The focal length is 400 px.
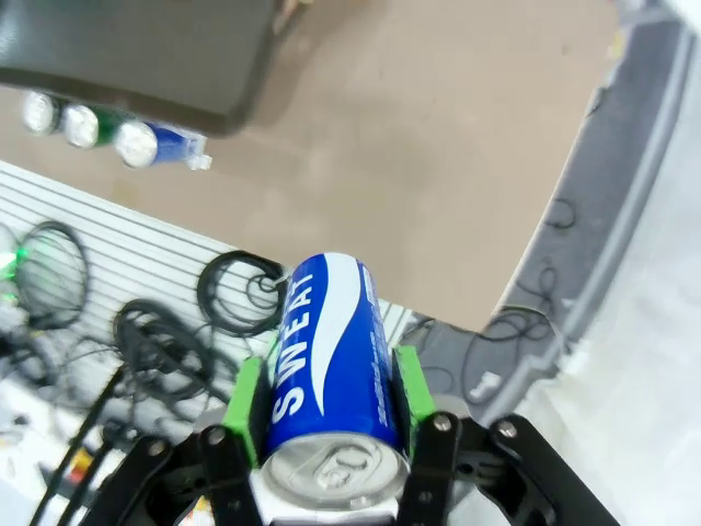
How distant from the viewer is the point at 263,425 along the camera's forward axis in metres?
0.120

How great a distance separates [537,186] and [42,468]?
142.1 cm

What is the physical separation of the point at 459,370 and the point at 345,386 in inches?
67.71

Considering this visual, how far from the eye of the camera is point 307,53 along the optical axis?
0.461 metres

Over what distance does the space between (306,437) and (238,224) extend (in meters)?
0.471

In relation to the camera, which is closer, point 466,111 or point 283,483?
point 283,483

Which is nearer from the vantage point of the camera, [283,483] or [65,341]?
[283,483]

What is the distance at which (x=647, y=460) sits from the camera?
93.2 cm

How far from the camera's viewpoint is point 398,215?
0.543m

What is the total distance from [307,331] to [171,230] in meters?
0.636

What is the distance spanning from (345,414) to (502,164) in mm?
502

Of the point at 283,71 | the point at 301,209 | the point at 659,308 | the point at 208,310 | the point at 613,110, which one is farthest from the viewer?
the point at 613,110

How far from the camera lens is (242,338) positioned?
759 mm

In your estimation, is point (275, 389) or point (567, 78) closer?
point (275, 389)

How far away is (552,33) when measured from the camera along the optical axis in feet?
1.483

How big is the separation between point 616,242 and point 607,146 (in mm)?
441

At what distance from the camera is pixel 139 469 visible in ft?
0.276

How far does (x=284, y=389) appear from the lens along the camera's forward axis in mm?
128

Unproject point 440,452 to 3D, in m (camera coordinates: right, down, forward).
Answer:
(0.022, 0.044, 0.090)

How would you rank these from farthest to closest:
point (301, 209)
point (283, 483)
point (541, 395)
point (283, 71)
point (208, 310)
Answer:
point (541, 395)
point (208, 310)
point (301, 209)
point (283, 71)
point (283, 483)

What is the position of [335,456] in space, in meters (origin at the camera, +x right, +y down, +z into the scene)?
(-0.005, 0.054, 0.109)

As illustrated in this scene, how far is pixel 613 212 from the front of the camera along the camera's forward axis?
1488 mm

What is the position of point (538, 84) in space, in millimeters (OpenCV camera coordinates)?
(266, -268, 480)
